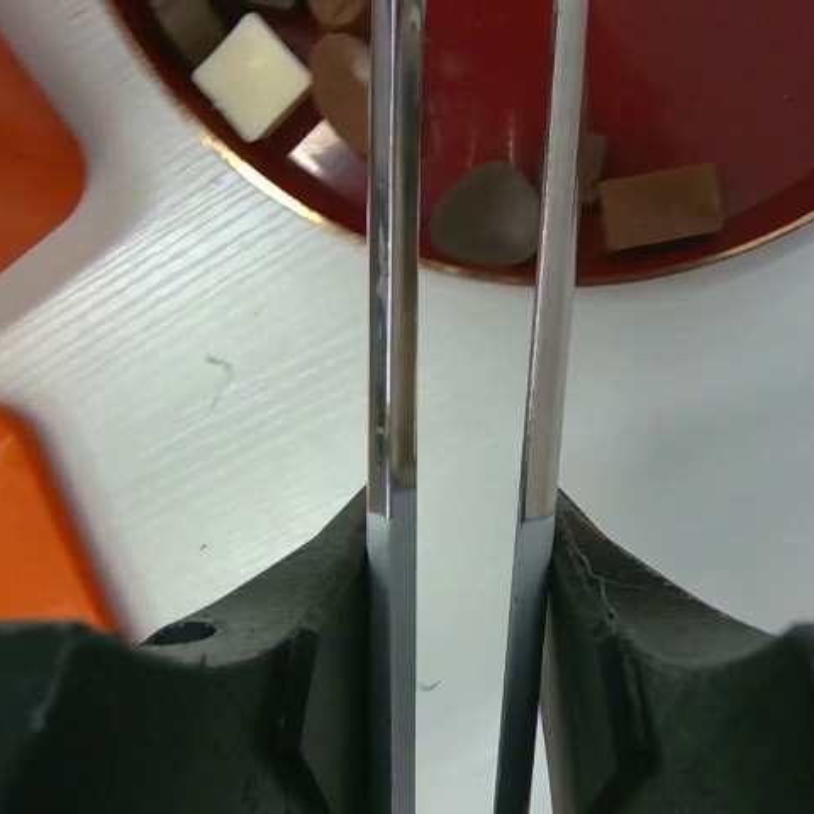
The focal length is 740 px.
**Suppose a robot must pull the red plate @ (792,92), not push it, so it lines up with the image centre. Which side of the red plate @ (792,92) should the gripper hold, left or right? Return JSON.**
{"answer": "left"}

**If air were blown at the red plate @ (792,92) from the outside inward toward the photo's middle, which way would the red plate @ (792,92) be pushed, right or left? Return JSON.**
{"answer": "left"}

